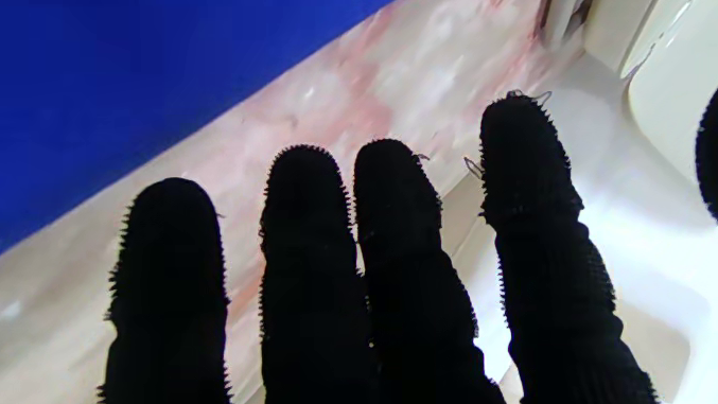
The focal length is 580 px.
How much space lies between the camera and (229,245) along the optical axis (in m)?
0.28

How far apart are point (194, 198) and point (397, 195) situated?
3.6 cm

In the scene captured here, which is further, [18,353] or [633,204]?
[633,204]

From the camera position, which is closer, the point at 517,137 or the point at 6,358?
the point at 517,137

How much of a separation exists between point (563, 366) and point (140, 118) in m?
0.12

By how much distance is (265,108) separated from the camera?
0.23m

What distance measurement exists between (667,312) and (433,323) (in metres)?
0.46

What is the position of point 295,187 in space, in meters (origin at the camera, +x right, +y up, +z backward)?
(-0.011, 0.003, -0.108)

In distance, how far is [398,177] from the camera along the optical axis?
0.356 ft

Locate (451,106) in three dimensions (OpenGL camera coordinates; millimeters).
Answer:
(65, 67, -398)

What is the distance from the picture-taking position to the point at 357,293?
0.10m

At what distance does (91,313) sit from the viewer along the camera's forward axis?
22.9 centimetres

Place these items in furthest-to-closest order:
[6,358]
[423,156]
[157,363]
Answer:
[423,156]
[6,358]
[157,363]

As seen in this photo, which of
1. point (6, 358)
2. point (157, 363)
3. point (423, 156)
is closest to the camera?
point (157, 363)

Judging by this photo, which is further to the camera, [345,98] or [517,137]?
[345,98]

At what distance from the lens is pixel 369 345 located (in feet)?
0.31

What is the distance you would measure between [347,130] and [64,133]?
16.4 centimetres

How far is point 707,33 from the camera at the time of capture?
1.963 feet

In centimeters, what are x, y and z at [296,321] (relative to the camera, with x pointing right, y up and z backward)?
(-0.9, -1.9, -9.4)

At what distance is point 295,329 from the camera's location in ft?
0.31

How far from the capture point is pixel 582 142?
0.58 metres

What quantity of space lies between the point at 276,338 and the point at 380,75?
0.21m

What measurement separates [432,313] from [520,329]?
1.6 centimetres
